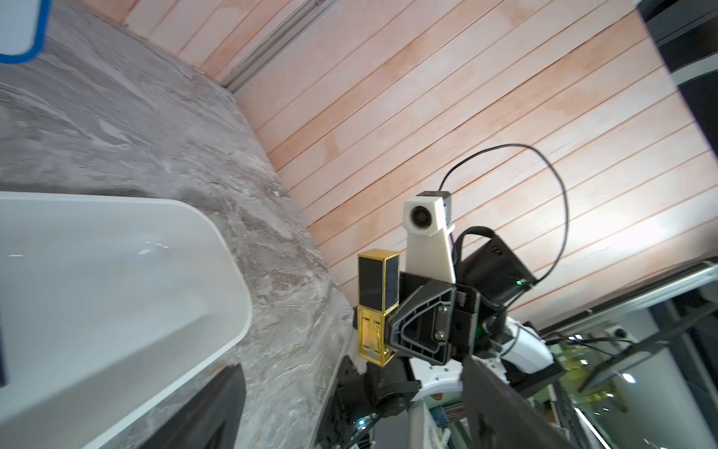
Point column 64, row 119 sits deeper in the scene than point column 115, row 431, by 5 inches.
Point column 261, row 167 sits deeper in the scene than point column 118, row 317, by 16 inches.
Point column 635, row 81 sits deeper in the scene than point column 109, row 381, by 15 inches.
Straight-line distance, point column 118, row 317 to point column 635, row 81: 40 inches.
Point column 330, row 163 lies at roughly 28 inches from the camera.
